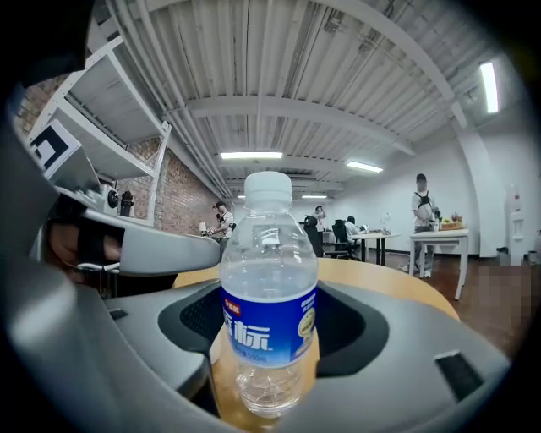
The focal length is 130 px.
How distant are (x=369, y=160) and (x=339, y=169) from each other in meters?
1.079

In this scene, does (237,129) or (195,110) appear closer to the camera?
(195,110)

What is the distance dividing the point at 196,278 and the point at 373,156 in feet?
14.911

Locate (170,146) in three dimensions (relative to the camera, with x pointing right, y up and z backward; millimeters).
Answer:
(-1654, 1146, -1651)

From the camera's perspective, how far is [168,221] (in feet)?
5.996

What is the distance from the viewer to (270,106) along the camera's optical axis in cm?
147.1

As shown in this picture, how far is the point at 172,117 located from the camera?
125.9cm

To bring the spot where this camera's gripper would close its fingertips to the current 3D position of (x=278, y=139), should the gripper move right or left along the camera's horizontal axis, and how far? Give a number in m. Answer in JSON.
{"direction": "right", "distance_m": 0.202}

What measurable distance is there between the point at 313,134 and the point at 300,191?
102.53 inches

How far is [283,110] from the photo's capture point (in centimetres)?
150.8

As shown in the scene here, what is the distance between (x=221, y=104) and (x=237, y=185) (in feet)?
10.139

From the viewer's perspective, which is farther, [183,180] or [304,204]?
[304,204]

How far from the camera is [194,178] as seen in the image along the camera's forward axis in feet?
9.014

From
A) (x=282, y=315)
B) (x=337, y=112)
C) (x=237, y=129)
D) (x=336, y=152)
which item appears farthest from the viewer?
(x=336, y=152)

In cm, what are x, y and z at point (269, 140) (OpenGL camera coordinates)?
(-1.0, 165.3, -258.2)

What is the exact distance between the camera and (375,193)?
334.7 cm

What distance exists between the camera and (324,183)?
4.690m

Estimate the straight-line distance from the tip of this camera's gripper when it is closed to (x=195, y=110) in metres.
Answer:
2.199

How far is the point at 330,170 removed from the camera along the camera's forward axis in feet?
10.914

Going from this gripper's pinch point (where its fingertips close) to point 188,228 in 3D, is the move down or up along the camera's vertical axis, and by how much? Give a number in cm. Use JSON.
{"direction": "down", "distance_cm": 24.1}

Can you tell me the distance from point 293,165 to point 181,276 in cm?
329.2

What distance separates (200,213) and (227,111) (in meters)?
2.552

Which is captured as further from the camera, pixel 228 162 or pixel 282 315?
pixel 228 162

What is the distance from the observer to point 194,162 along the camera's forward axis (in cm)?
261.7

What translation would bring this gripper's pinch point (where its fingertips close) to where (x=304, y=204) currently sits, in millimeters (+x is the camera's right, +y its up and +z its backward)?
(1379, 493, -4763)

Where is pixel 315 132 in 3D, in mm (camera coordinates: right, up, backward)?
(951, 1718, -2276)

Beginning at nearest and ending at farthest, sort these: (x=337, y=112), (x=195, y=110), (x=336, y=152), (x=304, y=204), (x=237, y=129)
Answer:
(x=195, y=110)
(x=337, y=112)
(x=237, y=129)
(x=336, y=152)
(x=304, y=204)
